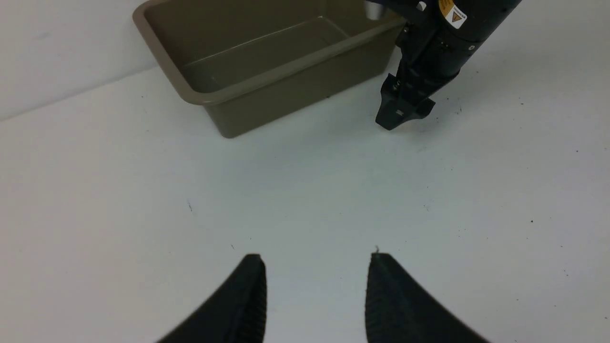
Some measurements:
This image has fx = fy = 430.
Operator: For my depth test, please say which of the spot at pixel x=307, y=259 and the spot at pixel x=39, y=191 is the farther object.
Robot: the spot at pixel x=39, y=191
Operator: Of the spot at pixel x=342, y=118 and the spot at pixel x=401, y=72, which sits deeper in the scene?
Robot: the spot at pixel x=342, y=118
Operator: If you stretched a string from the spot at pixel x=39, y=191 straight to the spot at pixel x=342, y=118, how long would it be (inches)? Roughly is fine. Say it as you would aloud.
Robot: fourteen inches
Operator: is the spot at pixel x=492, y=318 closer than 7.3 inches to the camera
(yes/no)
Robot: no
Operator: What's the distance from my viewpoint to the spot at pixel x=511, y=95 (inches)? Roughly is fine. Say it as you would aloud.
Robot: twenty-two inches
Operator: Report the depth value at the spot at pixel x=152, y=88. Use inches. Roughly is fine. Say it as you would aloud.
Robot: twenty-three inches
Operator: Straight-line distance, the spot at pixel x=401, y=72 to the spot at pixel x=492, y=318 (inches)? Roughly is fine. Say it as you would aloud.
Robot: nine inches
